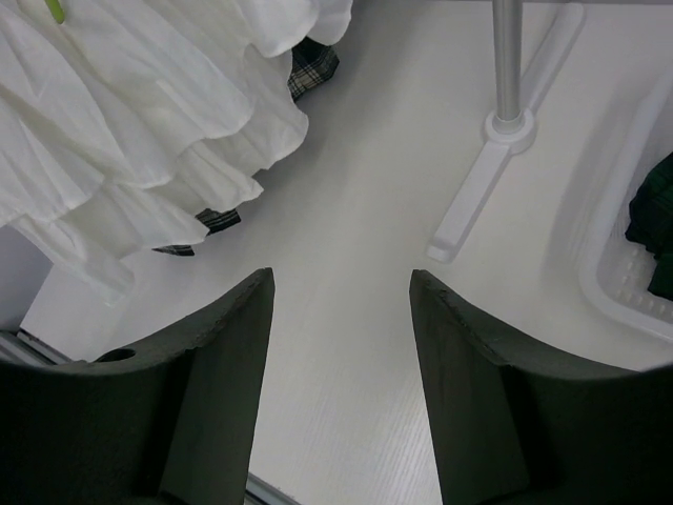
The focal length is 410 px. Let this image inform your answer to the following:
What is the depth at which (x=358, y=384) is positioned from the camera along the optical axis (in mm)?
423

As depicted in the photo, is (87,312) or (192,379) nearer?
(192,379)

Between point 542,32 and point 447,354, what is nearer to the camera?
point 447,354

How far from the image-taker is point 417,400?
15.64 inches

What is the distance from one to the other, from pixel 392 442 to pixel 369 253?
0.199m

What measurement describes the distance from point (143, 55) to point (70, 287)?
475mm

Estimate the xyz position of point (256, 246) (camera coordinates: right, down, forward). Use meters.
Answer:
(-0.099, 0.009, 0.530)

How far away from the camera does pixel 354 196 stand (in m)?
0.502

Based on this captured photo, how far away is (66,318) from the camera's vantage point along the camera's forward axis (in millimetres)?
608

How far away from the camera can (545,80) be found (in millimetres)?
447

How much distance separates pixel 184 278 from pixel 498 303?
1.300 ft

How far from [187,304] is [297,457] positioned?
24.0 cm

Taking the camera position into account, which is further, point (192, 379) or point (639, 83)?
point (639, 83)

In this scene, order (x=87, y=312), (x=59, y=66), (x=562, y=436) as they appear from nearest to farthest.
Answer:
(x=562, y=436) < (x=59, y=66) < (x=87, y=312)

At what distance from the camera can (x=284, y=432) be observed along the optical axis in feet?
1.423

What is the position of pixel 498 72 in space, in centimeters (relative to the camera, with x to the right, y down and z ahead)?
(14.4, -14.5, 35.8)

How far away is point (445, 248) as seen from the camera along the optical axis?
1.384 ft

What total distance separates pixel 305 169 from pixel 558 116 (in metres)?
0.301

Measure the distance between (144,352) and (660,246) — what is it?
419mm

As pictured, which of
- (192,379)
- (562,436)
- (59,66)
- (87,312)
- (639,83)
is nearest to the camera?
(562,436)

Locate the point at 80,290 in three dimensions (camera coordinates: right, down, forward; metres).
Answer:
(-0.380, 0.079, 0.618)

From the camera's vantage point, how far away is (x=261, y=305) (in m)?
0.130

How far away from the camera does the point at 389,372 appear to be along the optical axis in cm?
41.6
